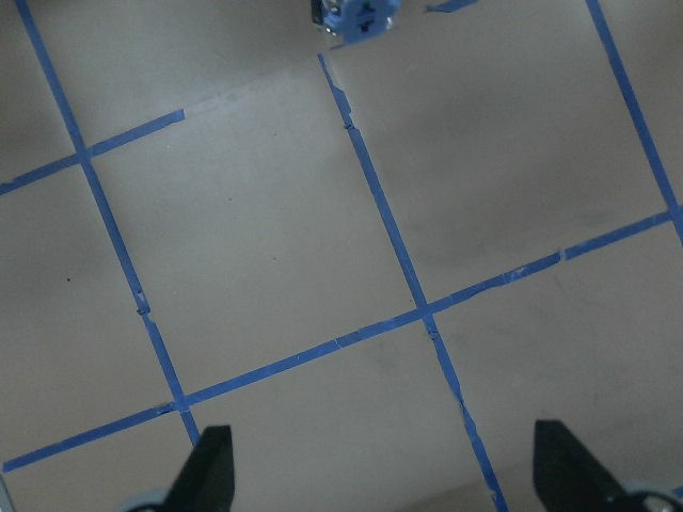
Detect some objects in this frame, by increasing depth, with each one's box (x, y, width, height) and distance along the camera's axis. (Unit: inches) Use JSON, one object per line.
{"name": "blue tape", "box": [565, 212, 106, 48], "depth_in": 17.4}
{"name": "blue tape", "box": [427, 252, 134, 62], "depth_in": 17.7}
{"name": "blue tape", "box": [88, 109, 97, 49], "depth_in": 17.9}
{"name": "blue tape", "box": [0, 155, 79, 40], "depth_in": 18.1}
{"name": "blue tape", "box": [3, 404, 171, 69], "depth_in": 18.2}

